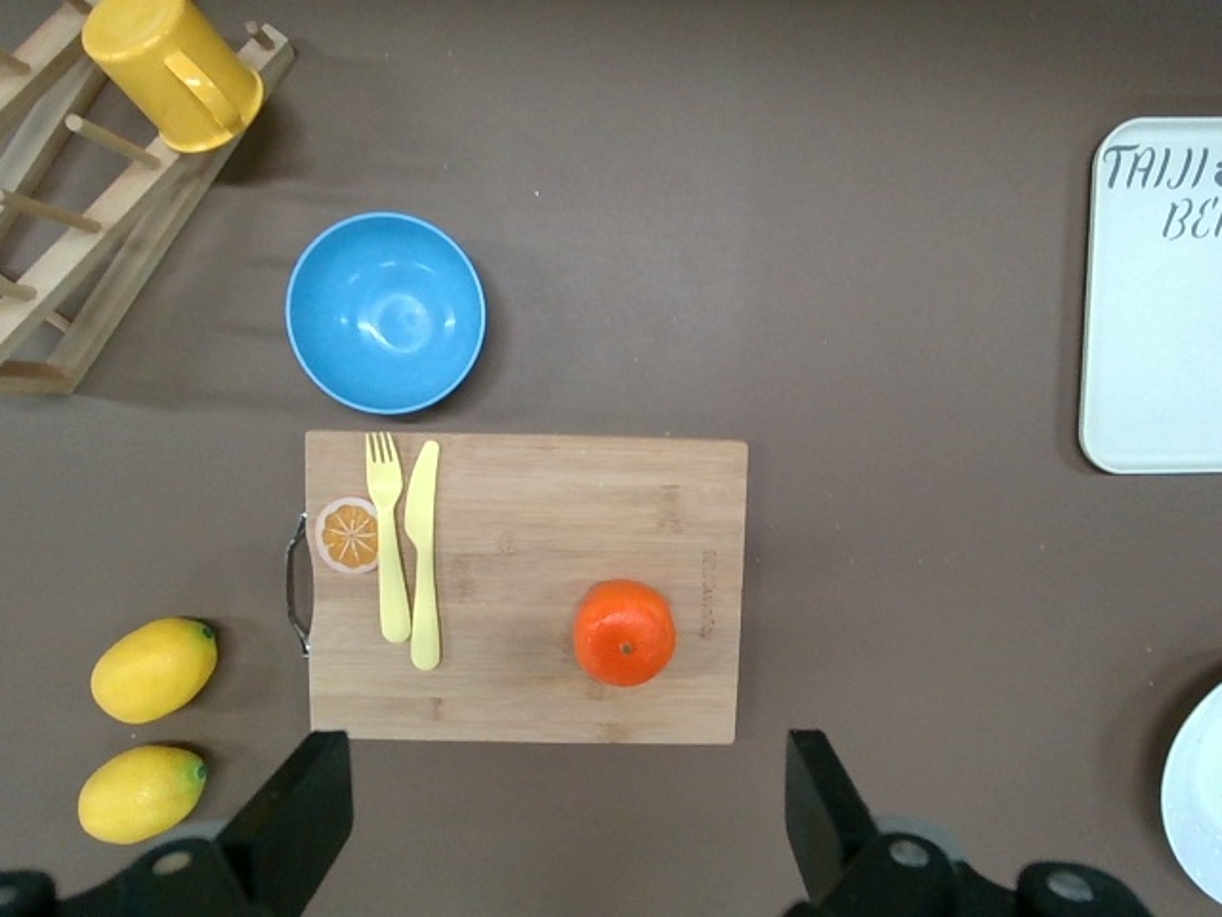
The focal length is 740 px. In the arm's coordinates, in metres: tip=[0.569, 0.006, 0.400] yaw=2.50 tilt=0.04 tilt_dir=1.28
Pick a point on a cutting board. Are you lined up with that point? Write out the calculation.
Cutting board: pixel (545, 516)
Where the gripper would land: (596, 483)
Error right in the picture ≈ -0.038 m
Error up in the picture ≈ -0.024 m
Picture right, in the arm's axes = (cos(yaw), sin(yaw)) = (cos(2.50), sin(2.50)) = (-0.801, 0.598)
Picture up, in the arm's axes = (-sin(yaw), cos(yaw)) = (-0.598, -0.801)
Move = error right × picture right + error up × picture up = -0.038 × (-0.801, 0.598) + (-0.024) × (-0.598, -0.801) = (0.045, -0.003) m
Target = tip + move = (0.569, 0.006) + (0.045, -0.003) = (0.614, 0.003) m
Distance to move = √(0.045² + (-0.003)²) = 0.045 m
Lined up (within 0.02 m)? 0.045 ≥ 0.02, so no
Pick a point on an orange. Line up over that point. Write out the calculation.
Orange: pixel (625, 621)
Where the gripper would land: (596, 483)
Error right in the picture ≈ 0.019 m
Error up in the picture ≈ -0.087 m
Picture right, in the arm's axes = (cos(yaw), sin(yaw)) = (cos(2.50), sin(2.50)) = (-0.801, 0.598)
Picture up, in the arm's axes = (-sin(yaw), cos(yaw)) = (-0.598, -0.801)
Move = error right × picture right + error up × picture up = 0.019 × (-0.801, 0.598) + (-0.087) × (-0.598, -0.801) = (0.037, 0.081) m
Target = tip + move = (0.569, 0.006) + (0.037, 0.081) = (0.606, 0.087) m
Distance to move = √(0.037² + 0.081²) = 0.089 m
Lined up to begin with (within 0.02 m)? 0.089 ≥ 0.02, so no
